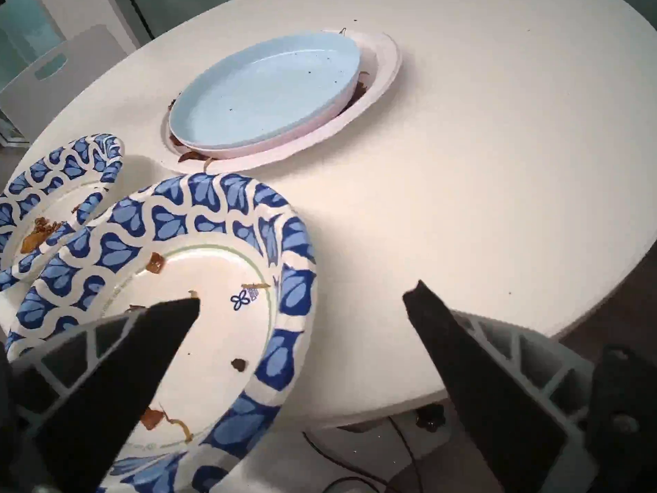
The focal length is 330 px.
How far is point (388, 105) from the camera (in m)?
0.278
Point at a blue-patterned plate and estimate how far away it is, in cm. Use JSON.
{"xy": [65, 185], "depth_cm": 33.6}
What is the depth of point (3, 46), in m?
1.820
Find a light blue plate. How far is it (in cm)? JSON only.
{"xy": [273, 85], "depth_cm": 32.3}
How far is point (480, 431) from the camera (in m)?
0.069
